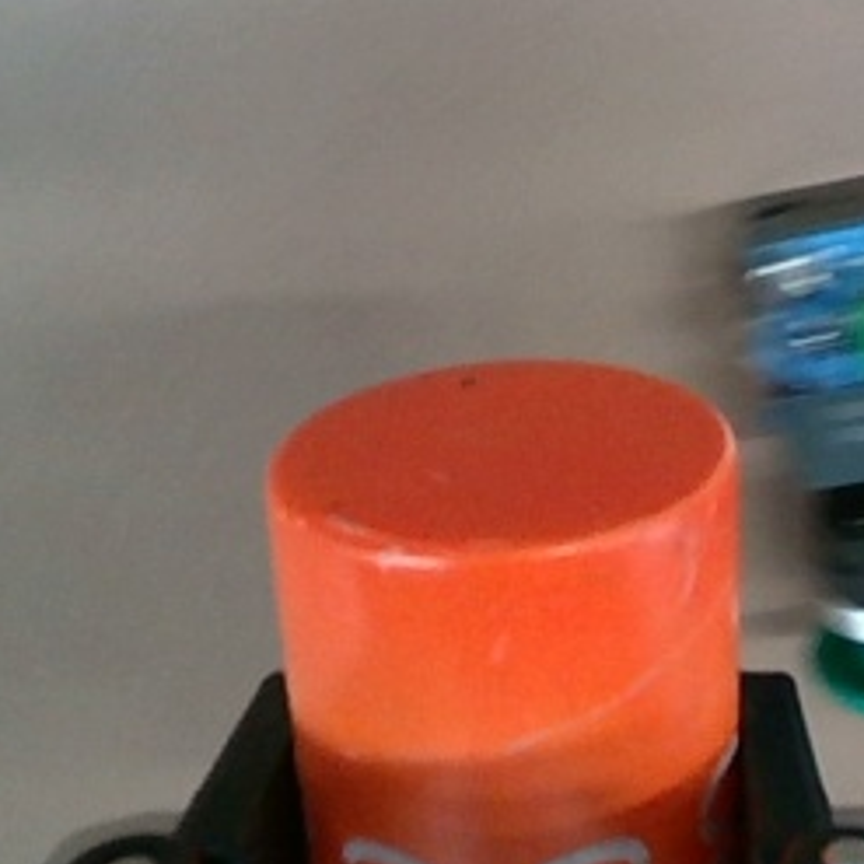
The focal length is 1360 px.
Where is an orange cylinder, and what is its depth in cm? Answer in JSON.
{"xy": [501, 533], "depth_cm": 11.5}
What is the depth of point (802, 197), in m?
0.214
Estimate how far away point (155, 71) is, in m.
0.213
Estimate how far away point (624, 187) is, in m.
0.215
